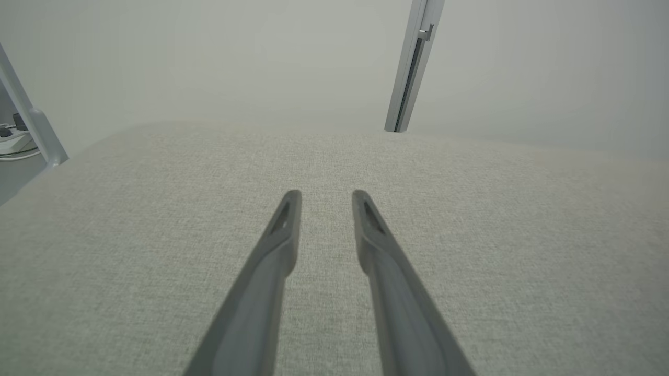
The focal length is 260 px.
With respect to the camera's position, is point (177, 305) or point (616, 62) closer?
point (177, 305)

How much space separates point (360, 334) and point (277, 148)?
0.247 m

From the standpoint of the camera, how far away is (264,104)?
678 millimetres

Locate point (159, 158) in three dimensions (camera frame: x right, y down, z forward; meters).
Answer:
(-0.209, -0.026, 0.304)

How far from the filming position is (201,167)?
290mm

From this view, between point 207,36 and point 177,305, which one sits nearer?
point 177,305

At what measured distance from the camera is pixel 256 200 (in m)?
0.245

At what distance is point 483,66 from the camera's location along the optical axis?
2.017 ft

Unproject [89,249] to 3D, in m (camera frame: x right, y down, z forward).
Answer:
(-0.190, 0.054, 0.192)

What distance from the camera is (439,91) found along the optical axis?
25.80 inches

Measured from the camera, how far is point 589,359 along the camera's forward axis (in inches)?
5.94

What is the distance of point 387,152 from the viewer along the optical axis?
34.5 cm

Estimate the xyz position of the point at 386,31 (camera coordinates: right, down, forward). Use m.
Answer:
(0.119, -0.338, 0.572)

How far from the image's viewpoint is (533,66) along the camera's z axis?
0.608m

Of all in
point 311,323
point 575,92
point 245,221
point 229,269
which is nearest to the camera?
point 311,323

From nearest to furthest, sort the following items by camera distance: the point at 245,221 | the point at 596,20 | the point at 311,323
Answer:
the point at 311,323, the point at 245,221, the point at 596,20

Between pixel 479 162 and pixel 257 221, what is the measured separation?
28.9 cm

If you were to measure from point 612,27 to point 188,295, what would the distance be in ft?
3.060

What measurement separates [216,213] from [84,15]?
711 millimetres

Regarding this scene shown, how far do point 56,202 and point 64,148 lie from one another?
81.9 centimetres

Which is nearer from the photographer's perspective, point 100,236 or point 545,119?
point 100,236

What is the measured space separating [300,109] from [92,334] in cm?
61.0

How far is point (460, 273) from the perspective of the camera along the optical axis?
0.634ft
